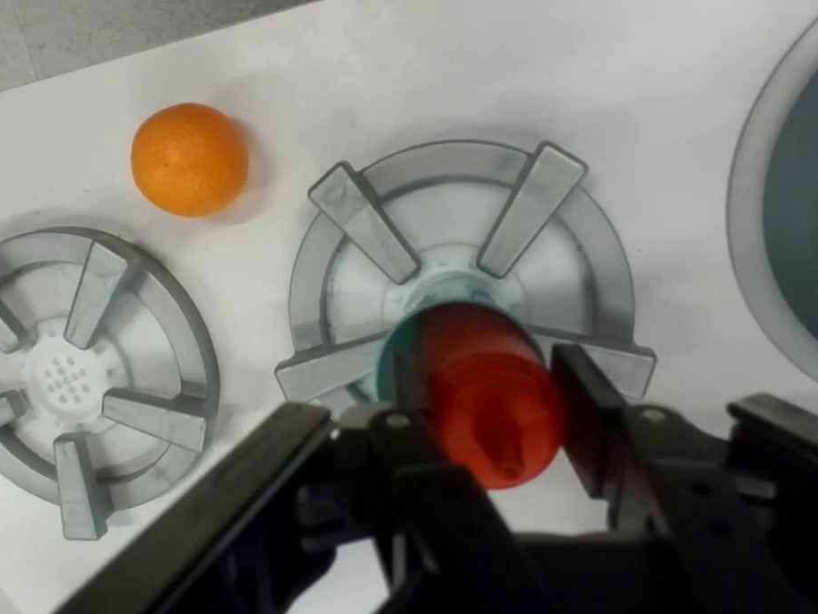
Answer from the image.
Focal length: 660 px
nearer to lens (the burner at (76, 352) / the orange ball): the orange ball
